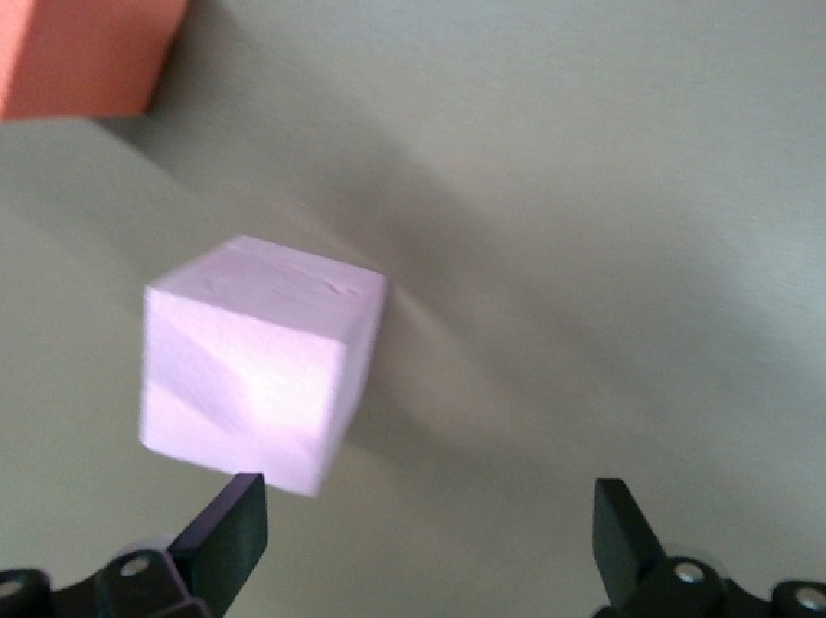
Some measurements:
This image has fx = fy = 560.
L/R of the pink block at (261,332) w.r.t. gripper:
left
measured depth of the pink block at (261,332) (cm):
16
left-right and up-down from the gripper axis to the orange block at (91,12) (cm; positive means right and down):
(-10, -14)
